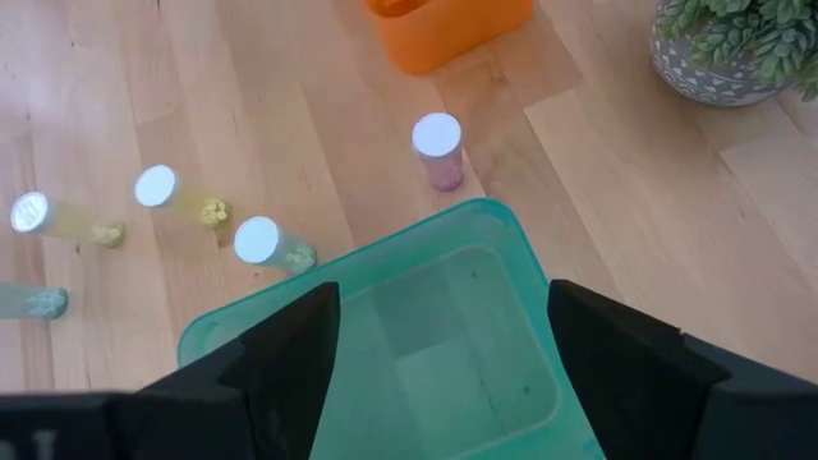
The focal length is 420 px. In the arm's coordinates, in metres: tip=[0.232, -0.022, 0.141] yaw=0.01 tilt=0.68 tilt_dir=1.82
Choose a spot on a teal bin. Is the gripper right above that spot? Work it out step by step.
Teal bin: pixel (422, 345)
Spot straight below the gripper: (472, 333)
Offset right in the picture: about -0.031 m
Offset up in the picture: about -0.007 m
Picture right, in the arm's axes = (cos(yaw), sin(yaw)) = (cos(0.01), sin(0.01)) = (1.000, 0.010)
Picture up, in the arm's axes = (-sin(yaw), cos(yaw)) = (-0.010, 1.000)
Move = offset right * picture right + offset up * picture up = -0.031 * (1.000, 0.010) + (-0.007) * (-0.010, 1.000) = (-0.031, -0.007) m
Target = tip + move = (0.232, -0.022) + (-0.031, -0.007) = (0.201, -0.029) m
Length of the move = sqrt((-0.031)^2 + (-0.007)^2) = 0.032 m
Lined up (within 0.02 m)? 0.032 >= 0.02, so no
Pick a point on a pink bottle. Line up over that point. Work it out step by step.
Pink bottle: pixel (436, 146)
Spot straight below the gripper: (472, 333)
Offset right in the picture: about -0.013 m
Offset up in the picture: about 0.094 m
Picture right, in the arm's axes = (cos(yaw), sin(yaw)) = (cos(0.01), sin(0.01)) = (1.000, 0.010)
Picture up, in the arm's axes = (-sin(yaw), cos(yaw)) = (-0.010, 1.000)
Move = offset right * picture right + offset up * picture up = -0.013 * (1.000, 0.010) + 0.094 * (-0.010, 1.000) = (-0.014, 0.094) m
Target = tip + move = (0.232, -0.022) + (-0.014, 0.094) = (0.218, 0.072) m
Length of the move = sqrt((-0.014)^2 + 0.094^2) = 0.095 m
Already lined up (within 0.02 m)? 0.095 >= 0.02, so no
